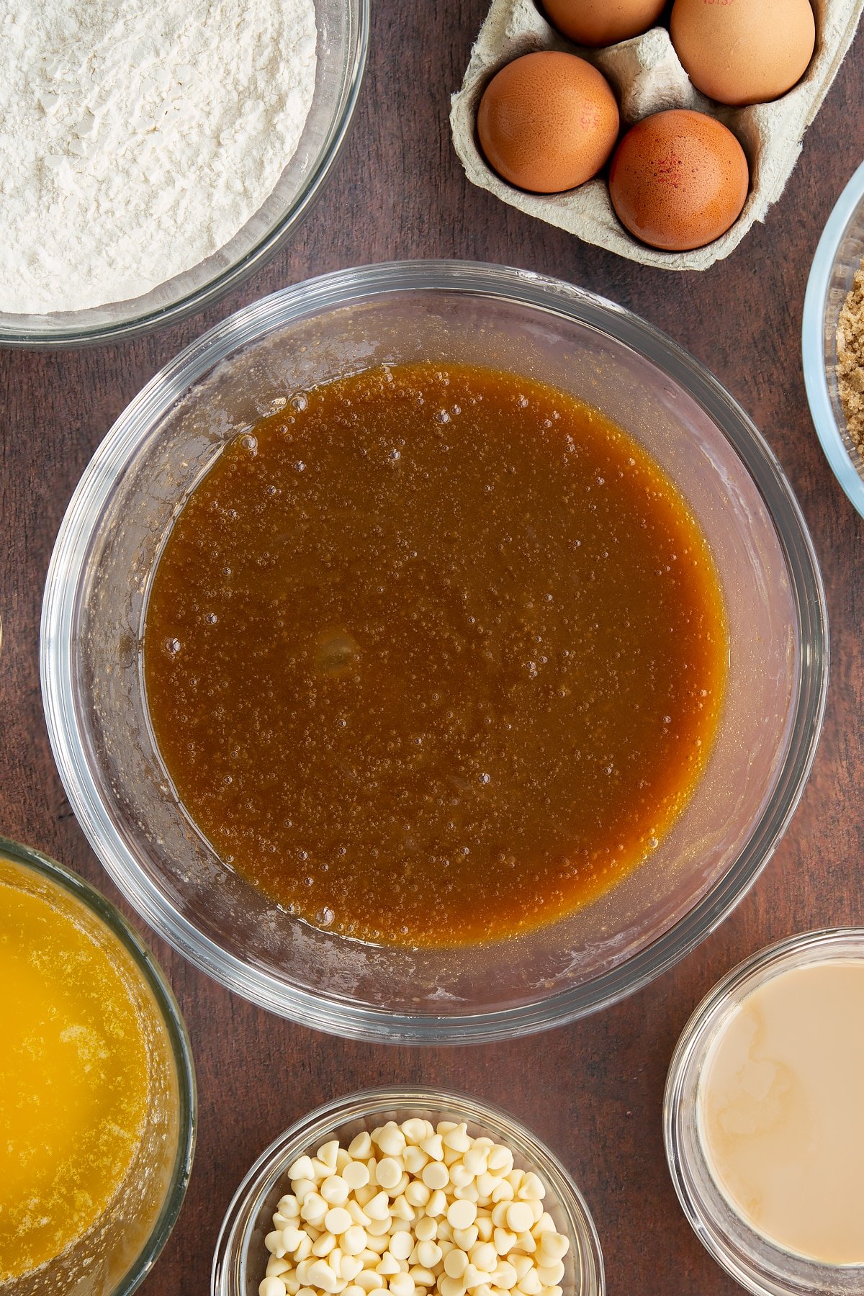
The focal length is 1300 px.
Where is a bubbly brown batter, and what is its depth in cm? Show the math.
Pixel: (434, 654)
Opposite edges: (196, 819), (672, 487)
Size in pixels = √((672 − 196)² + (819 − 487)²) = 580 px
Physical size ≈ 18.1 cm
Distance = focal length × physical size ÷ size in pixels = 1300 × 18.1 ÷ 580 = 40.6 cm
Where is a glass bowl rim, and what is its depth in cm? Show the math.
Pixel: (312, 306)
Opposite edges: (345, 273), (526, 1032)
Size in pixels = √((526 − 345)² + (1032 − 273)²) = 780 px
Physical size ≈ 24.1 cm
Distance = focal length × physical size ÷ size in pixels = 1300 × 24.1 ÷ 780 = 40.2 cm
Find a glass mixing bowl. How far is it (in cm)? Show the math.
Pixel: (262, 385)
Opposite edges: (48, 592), (819, 709)
Size in pixels = √((819 − 48)² + (709 − 592)²) = 780 px
Physical size ≈ 24.6 cm
Distance = focal length × physical size ÷ size in pixels = 1300 × 24.6 ÷ 780 = 41.0 cm
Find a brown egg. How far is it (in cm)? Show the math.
Pixel: (547, 122)
Opposite edges: (499, 174), (596, 69)
Size in pixels = √((596 − 499)² + (174 − 69)²) = 143 px
Physical size ≈ 4.1 cm
Distance = focal length × physical size ÷ size in pixels = 1300 × 4.1 ÷ 143 = 37.3 cm
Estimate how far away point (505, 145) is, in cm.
37.3
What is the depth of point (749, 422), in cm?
39.6
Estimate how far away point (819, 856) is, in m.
0.415
